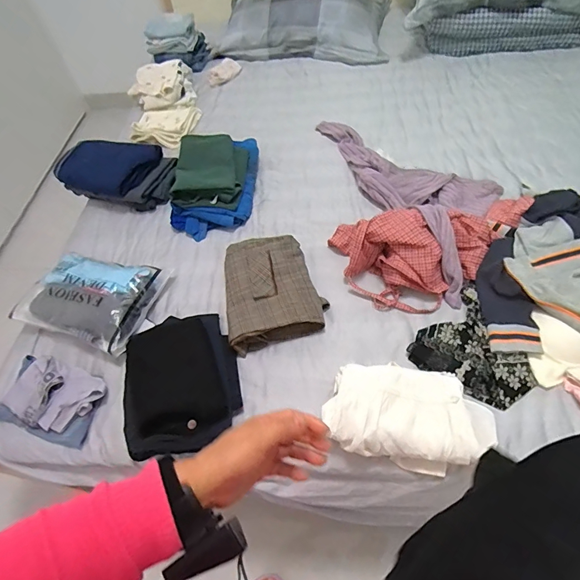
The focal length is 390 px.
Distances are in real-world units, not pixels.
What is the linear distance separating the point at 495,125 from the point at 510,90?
0.793 feet

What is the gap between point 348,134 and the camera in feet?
4.21

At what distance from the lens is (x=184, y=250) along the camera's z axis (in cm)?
108.8

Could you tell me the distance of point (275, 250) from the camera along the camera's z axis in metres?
0.95

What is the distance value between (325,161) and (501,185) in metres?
0.52

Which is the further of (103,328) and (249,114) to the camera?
(249,114)

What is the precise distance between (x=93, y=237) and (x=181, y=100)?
2.258 ft

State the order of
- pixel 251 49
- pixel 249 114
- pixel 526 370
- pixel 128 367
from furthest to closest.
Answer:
pixel 251 49, pixel 249 114, pixel 128 367, pixel 526 370

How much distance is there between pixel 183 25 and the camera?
5.478 feet

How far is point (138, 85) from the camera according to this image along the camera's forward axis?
58.09 inches

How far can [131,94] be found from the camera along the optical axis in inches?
59.76

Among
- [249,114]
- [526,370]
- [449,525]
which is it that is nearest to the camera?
[449,525]

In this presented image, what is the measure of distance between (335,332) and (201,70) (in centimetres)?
138.9

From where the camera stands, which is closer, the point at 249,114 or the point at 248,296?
the point at 248,296

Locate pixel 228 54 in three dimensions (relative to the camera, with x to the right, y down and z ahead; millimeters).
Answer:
(-267, -1023, 1687)

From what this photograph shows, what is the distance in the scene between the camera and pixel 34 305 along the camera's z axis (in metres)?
0.95

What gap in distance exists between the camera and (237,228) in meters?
1.10

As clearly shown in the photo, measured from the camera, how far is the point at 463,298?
88.7 centimetres

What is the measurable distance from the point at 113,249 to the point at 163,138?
0.48m

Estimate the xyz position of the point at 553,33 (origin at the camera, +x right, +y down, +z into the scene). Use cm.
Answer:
(101.1, -98.8, 149.1)

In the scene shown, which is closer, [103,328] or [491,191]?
[103,328]

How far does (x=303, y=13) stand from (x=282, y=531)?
225.5cm

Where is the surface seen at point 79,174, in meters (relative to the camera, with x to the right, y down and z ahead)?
(-0.684, -0.374, 1.258)
